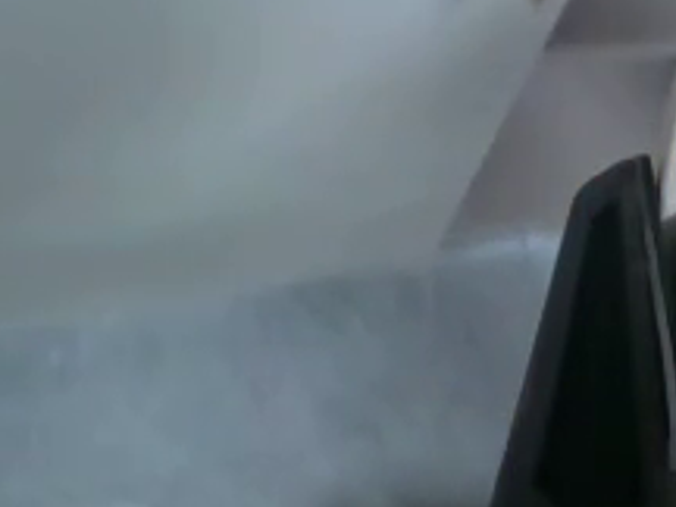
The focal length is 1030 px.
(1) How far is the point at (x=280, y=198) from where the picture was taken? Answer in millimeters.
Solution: 643 millimeters
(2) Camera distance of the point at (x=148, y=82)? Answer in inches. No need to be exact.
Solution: 19 inches
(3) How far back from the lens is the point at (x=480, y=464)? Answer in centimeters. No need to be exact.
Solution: 88 centimeters
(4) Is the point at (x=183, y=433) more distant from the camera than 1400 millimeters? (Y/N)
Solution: N
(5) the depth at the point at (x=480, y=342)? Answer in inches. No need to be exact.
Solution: 36 inches
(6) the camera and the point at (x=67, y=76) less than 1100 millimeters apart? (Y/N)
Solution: Y
